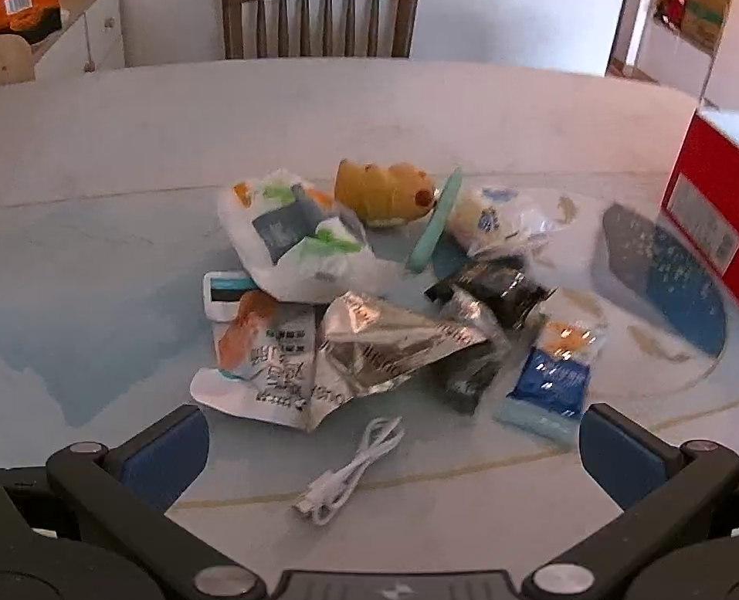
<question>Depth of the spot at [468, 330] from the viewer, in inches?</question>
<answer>11.8in.</answer>
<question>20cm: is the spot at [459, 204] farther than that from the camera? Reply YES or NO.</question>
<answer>YES.</answer>
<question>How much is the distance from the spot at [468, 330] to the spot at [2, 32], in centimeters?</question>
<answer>77.7cm.</answer>
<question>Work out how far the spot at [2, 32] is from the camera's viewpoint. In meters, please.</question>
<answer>0.640m.</answer>
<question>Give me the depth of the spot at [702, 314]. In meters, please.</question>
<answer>0.403m.</answer>
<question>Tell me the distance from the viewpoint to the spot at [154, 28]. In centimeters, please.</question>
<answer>119.6cm.</answer>
